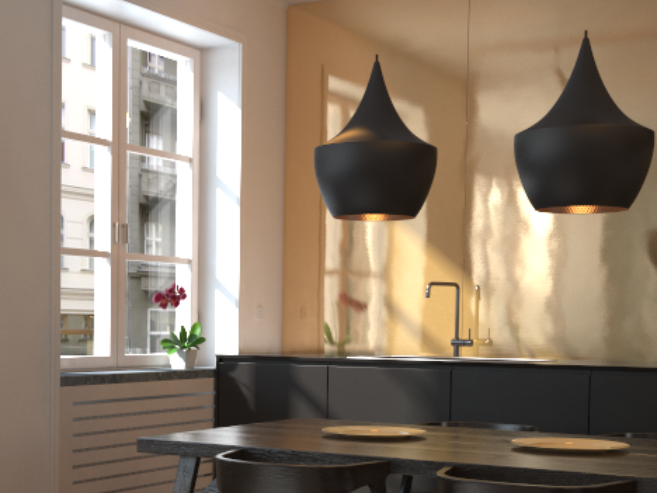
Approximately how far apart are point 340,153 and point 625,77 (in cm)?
249

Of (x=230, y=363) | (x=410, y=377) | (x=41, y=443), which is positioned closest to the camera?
(x=41, y=443)

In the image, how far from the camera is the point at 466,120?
6.49m

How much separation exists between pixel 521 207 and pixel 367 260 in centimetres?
88

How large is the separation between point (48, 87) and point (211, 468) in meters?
2.13

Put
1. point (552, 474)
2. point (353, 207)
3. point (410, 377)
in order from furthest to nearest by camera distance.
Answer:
point (410, 377), point (353, 207), point (552, 474)

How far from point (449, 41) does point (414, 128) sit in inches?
18.2

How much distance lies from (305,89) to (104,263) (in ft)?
32.2

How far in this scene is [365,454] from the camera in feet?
11.7

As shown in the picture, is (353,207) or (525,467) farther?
(353,207)

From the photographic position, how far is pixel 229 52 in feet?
21.6

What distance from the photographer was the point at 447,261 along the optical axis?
646 cm

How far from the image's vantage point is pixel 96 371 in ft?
18.8

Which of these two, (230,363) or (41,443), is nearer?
(41,443)

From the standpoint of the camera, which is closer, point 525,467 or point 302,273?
point 525,467

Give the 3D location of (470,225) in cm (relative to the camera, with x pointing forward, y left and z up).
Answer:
(641, -72, 10)

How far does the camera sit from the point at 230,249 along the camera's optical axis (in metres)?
6.52

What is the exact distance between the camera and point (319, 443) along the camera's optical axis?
388 centimetres

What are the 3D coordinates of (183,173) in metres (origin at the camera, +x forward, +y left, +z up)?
(28.59, 3.33, 1.66)

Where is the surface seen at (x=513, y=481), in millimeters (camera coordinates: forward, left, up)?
(3344, -496, -631)

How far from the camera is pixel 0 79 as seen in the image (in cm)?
496

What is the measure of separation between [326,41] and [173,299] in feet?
5.76

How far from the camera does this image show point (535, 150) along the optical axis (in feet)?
12.4
